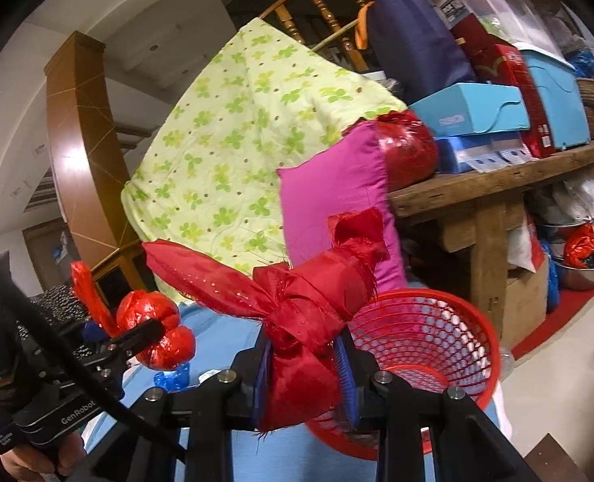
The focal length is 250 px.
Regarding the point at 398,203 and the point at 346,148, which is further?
the point at 398,203

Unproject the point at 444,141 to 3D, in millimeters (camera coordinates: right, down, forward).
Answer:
(313, -222, 430)

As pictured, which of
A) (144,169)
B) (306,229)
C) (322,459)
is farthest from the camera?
(144,169)

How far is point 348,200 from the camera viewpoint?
35.8cm

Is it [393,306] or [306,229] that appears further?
[306,229]

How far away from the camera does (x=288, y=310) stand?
11.1 cm

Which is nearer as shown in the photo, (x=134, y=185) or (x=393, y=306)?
(x=393, y=306)

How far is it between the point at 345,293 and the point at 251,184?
1124 mm

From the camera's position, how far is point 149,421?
51 mm

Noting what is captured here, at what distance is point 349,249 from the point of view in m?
0.129

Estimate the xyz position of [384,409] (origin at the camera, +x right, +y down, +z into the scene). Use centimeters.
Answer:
(2.8, 5.4, 6.2)

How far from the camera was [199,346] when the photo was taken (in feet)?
2.285

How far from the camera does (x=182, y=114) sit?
114.1 cm

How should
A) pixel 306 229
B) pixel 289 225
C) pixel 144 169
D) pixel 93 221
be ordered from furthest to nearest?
pixel 144 169
pixel 93 221
pixel 289 225
pixel 306 229

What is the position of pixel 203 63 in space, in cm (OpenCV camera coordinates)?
(-131.8, -256.6, 264.3)

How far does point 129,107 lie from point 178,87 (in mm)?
866

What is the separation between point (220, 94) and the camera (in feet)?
3.624

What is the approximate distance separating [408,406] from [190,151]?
4.491 ft

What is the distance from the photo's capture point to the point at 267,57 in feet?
3.038

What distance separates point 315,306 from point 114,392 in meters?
0.127

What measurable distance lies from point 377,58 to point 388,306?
750 mm

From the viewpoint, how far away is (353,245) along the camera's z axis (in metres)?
0.131

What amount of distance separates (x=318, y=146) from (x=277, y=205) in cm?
46.9
